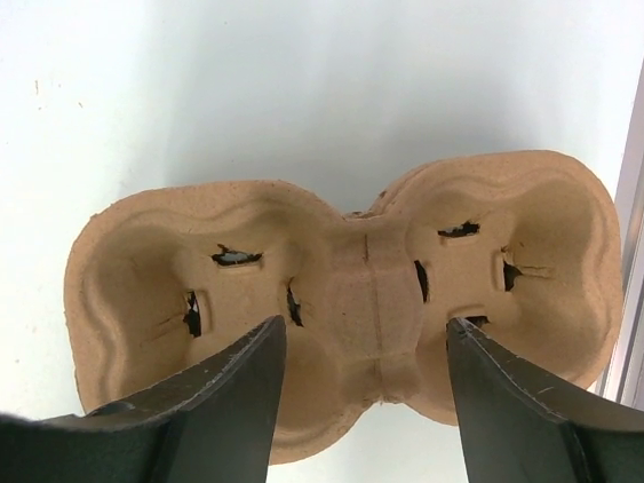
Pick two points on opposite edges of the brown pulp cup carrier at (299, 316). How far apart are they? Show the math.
Real size ≈ 20.7 cm
Edge pixels: (71, 340), (620, 284)
Apparent size = sqrt((620 - 71)^2 + (340 - 284)^2) = 552 px
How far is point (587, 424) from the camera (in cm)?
6.3
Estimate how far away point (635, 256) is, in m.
0.293
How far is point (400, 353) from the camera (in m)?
0.173
